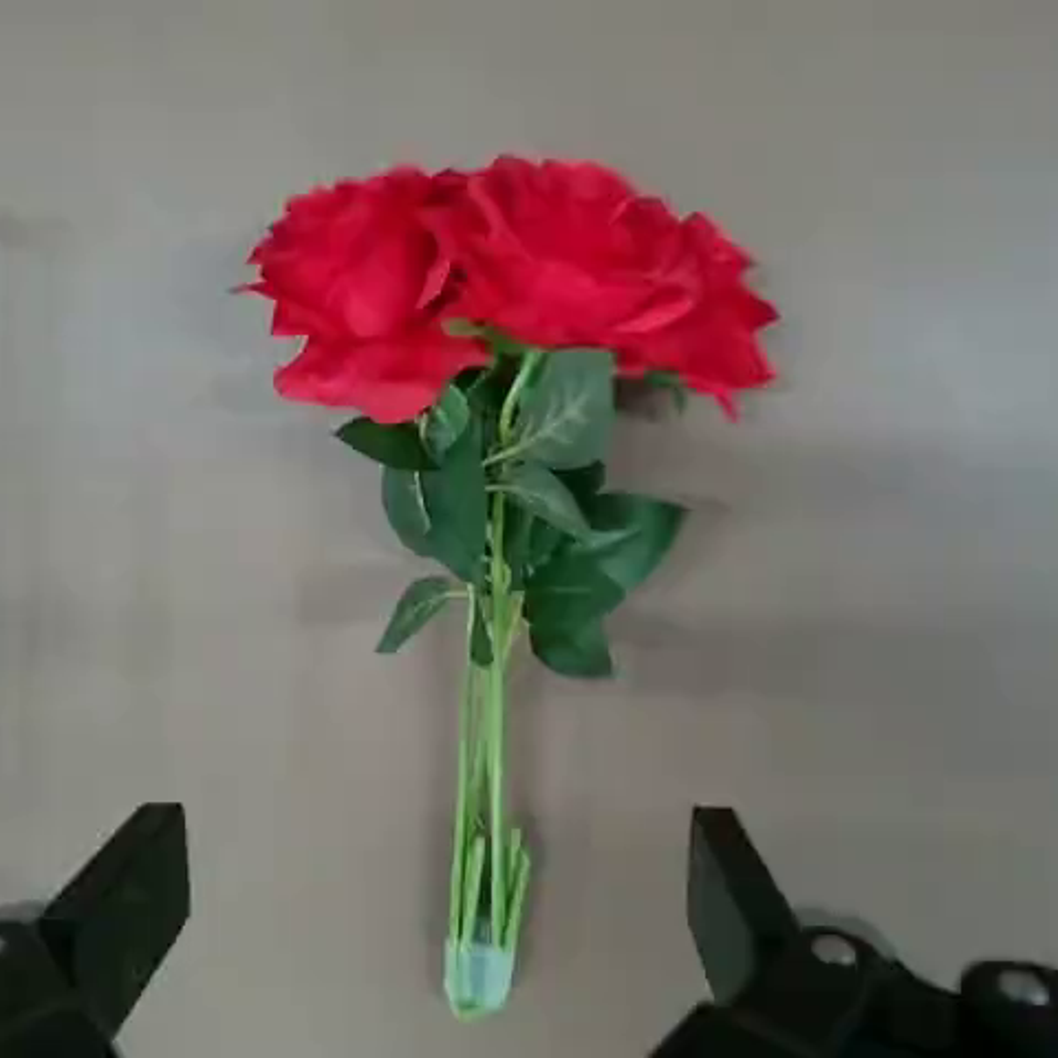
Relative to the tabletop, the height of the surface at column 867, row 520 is 0.0cm.
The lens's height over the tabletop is 39.4cm.
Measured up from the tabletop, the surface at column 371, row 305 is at 8.7cm.
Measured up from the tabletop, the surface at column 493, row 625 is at 4.8cm.
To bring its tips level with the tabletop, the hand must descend 24.8cm.
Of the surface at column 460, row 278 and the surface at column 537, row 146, the surface at column 537, row 146 is lower.
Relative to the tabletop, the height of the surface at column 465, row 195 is 10.1cm.
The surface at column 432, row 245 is 9.5cm above the tabletop.
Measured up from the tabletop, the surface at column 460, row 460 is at 7.3cm.
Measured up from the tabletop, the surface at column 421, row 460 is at 6.4cm.
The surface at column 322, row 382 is 7.4cm above the tabletop.
